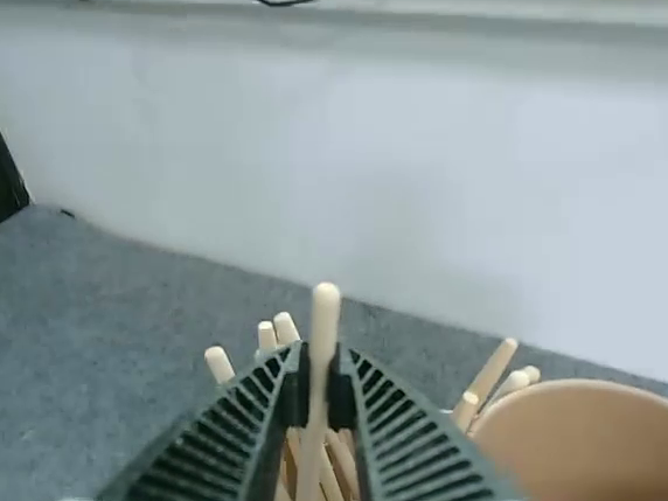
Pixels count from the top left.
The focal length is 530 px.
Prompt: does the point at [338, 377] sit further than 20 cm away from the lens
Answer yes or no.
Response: no

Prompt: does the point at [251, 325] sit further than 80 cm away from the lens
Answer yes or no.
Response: no

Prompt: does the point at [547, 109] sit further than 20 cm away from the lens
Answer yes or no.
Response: yes

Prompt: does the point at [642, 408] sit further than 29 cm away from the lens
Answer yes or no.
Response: no

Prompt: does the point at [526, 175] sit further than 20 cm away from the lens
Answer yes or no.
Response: yes

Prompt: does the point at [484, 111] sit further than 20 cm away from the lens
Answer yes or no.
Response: yes

